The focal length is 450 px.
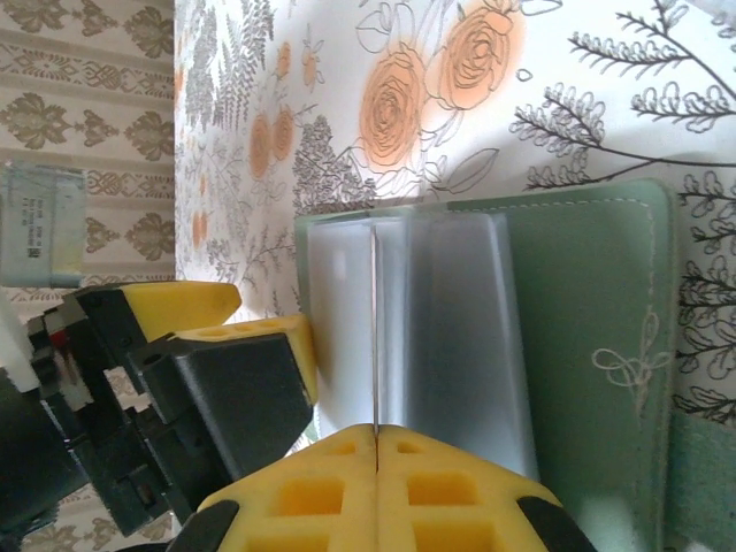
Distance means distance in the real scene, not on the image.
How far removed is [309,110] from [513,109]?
128mm

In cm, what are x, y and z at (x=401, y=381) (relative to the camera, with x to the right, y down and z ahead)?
(0.8, 2.9, 12.2)

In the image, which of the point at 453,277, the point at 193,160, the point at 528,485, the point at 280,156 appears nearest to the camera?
the point at 528,485

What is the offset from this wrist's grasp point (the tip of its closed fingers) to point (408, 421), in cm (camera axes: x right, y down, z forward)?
(0.9, 0.4, 2.9)

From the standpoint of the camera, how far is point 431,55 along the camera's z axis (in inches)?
5.39

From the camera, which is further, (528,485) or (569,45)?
(569,45)

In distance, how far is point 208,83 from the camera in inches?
15.85

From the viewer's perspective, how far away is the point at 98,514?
0.63 m

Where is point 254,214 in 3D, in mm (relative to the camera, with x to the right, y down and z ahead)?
(-76, -40, 291)

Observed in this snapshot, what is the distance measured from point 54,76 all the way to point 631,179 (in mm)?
703

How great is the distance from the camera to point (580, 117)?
0.10 meters

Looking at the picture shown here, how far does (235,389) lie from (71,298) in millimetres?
111

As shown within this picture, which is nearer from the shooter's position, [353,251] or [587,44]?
[587,44]

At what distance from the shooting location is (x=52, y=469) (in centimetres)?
15.2

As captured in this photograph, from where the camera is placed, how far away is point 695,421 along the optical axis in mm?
78

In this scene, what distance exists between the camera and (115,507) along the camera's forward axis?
149 millimetres

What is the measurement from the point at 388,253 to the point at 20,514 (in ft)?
0.51

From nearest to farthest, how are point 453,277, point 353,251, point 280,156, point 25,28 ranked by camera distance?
point 453,277 < point 353,251 < point 280,156 < point 25,28

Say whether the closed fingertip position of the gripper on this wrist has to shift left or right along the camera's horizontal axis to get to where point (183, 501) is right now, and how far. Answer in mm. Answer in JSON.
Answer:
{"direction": "left", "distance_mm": 63}

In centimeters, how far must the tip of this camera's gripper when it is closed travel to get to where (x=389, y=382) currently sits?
3.2

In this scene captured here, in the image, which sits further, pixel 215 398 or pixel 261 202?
pixel 261 202

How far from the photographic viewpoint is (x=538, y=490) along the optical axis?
0.213 ft

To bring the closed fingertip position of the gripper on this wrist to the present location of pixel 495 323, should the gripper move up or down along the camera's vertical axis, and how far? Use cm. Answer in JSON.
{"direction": "up", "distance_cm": 2.4}

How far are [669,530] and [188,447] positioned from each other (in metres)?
0.13

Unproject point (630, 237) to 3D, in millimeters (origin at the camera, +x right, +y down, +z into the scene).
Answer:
(50, -7, 86)

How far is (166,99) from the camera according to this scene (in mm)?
636

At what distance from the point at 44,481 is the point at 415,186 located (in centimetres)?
16.0
